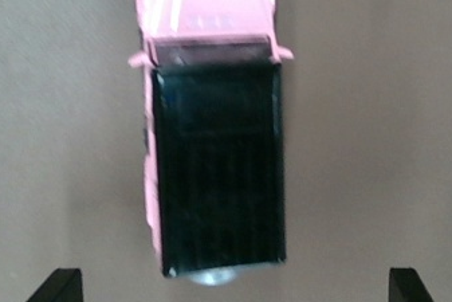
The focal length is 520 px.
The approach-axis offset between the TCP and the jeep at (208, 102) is 0.6 cm.
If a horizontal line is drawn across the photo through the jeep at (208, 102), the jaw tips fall below it.
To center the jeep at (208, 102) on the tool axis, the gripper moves 0.9 cm to the left and 5.5 cm up.
